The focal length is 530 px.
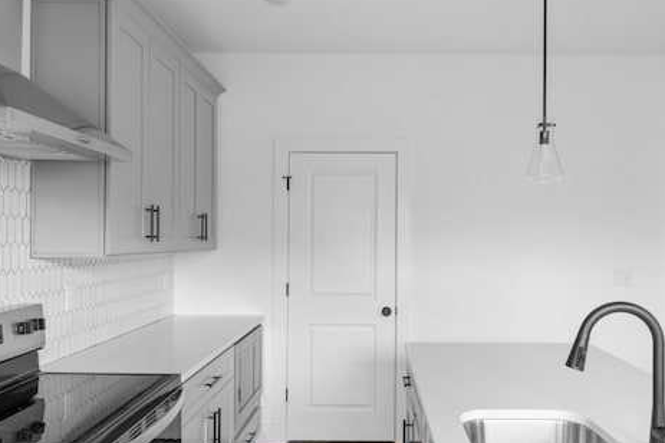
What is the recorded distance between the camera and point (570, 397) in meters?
1.69

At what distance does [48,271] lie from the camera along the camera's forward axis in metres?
2.36

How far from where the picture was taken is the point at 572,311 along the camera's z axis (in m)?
3.53

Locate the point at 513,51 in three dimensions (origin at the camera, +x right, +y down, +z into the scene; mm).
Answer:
(1223, -1146, 3543)

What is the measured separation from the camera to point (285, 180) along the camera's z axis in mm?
3688

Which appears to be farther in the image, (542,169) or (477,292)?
(477,292)

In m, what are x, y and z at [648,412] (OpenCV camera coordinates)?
(0.97, 0.58, 1.55)

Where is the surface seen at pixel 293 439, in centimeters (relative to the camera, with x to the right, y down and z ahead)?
(-26, 150, 364)

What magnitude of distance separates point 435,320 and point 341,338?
0.67m

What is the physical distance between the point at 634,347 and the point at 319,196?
2418 mm

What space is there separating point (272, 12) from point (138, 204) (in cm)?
136

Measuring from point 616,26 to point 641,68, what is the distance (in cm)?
62

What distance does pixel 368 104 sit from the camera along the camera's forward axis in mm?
3686

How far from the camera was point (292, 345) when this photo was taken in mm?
3663

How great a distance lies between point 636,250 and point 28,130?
3.57 m

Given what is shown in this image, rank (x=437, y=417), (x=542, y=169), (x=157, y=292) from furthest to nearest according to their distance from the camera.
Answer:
1. (x=157, y=292)
2. (x=542, y=169)
3. (x=437, y=417)

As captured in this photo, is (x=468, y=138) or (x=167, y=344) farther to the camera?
(x=468, y=138)

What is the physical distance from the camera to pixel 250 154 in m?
3.74

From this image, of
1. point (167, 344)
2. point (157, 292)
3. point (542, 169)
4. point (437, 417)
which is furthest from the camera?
point (157, 292)

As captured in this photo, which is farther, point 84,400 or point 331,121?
point 331,121

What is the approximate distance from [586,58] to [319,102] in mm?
1861

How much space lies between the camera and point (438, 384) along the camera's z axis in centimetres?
186

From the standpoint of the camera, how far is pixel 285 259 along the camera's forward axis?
12.1 feet
